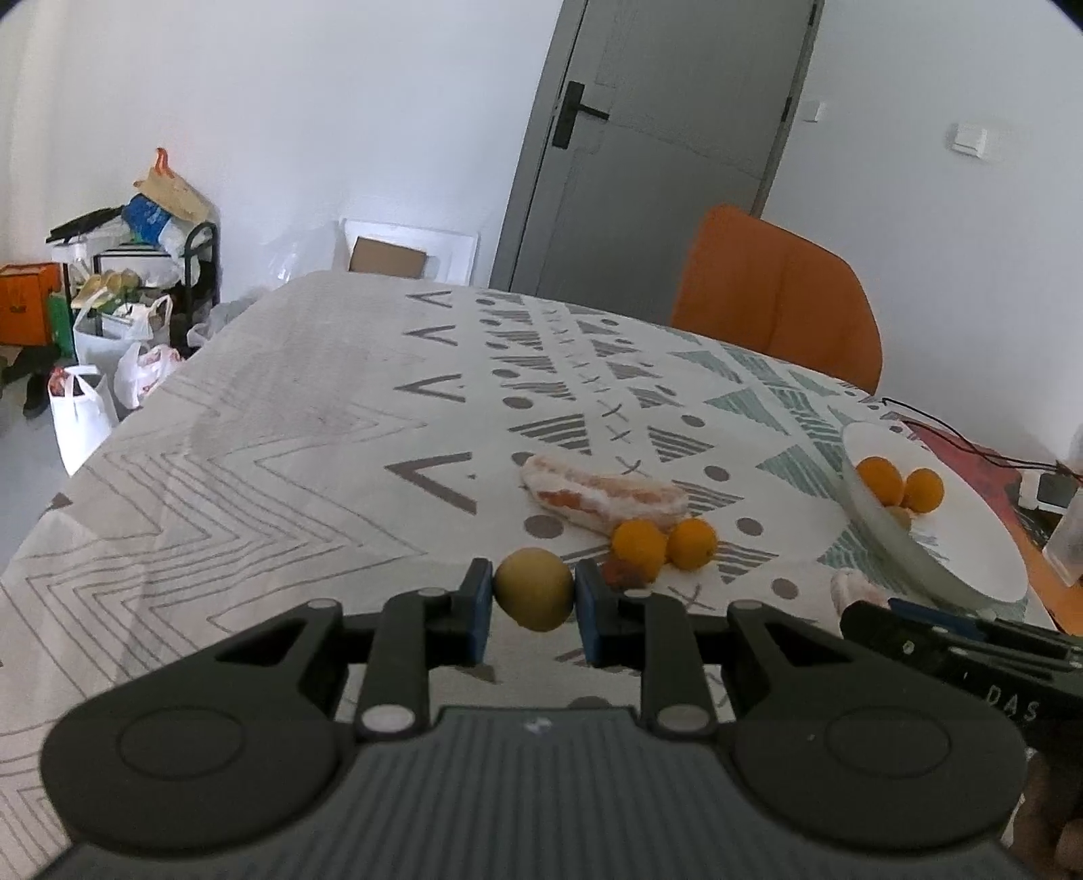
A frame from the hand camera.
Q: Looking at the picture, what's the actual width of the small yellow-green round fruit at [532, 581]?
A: about 2.4 centimeters
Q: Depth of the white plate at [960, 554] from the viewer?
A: about 29.4 centimeters
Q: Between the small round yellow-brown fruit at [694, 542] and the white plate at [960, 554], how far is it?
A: about 28.3 centimeters
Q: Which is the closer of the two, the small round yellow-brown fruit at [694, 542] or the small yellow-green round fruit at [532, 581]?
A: the small yellow-green round fruit
